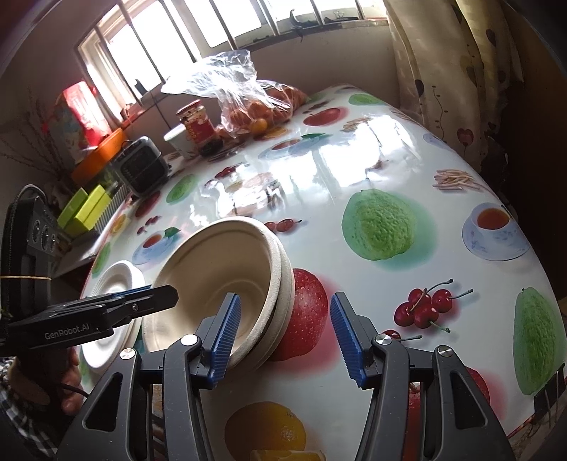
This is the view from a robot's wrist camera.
[INFO] the surface at column 397, row 321 depth estimate: 5.3 in
[INFO] range the surface at column 425, row 268 to the surface at column 111, row 180: 36.5 in
[INFO] viewer distance to the surface at column 425, row 344: 4.6 in
